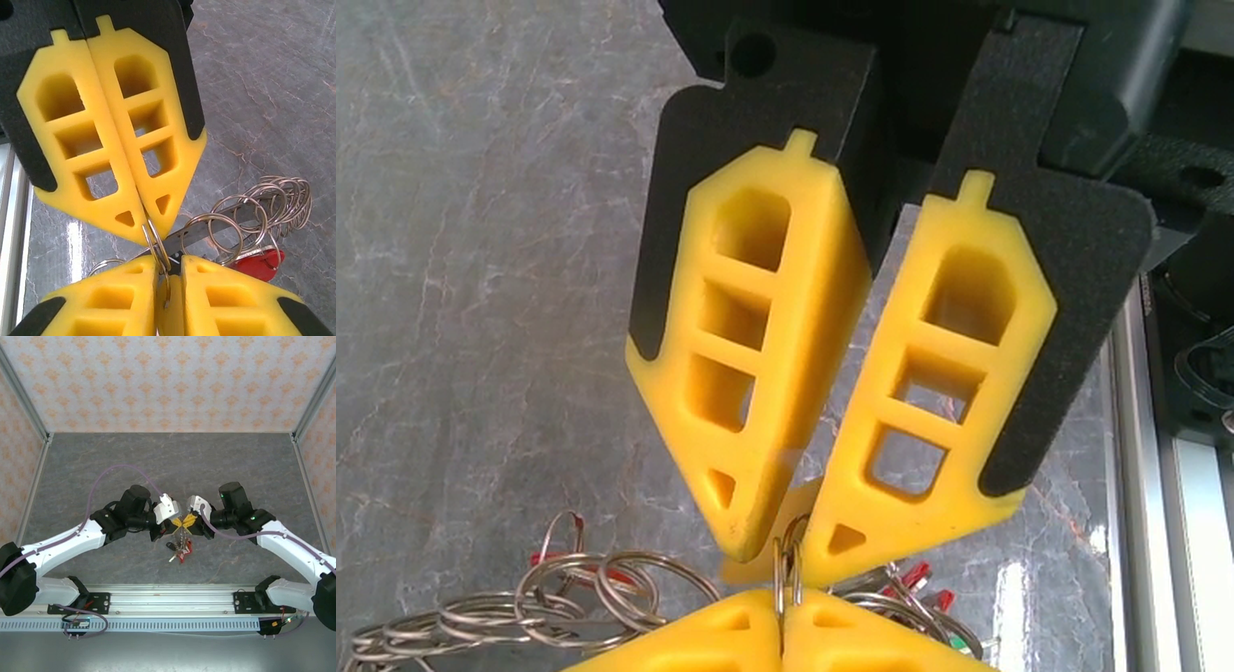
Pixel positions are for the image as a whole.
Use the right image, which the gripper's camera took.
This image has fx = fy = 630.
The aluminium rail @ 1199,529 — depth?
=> Roughly 29.2cm.
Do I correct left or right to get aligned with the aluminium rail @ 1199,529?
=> That's right.
